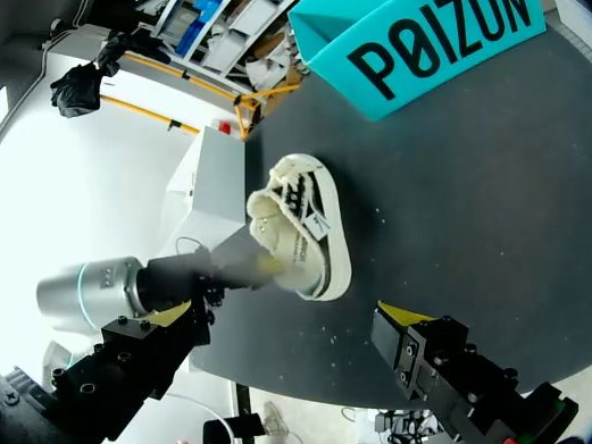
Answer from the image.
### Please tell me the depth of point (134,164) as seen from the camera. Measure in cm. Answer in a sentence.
Along the camera's viewing axis, point (134,164) is 155.4 centimeters out.

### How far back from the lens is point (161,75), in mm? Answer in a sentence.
The range from the camera to point (161,75) is 1658 millimeters.

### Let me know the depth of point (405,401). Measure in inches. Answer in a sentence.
Point (405,401) has a depth from the camera of 8.1 inches.

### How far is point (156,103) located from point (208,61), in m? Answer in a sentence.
Between point (156,103) and point (208,61), the distance is 0.640 meters.

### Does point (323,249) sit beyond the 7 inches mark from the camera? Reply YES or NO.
YES

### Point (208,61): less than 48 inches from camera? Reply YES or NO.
NO

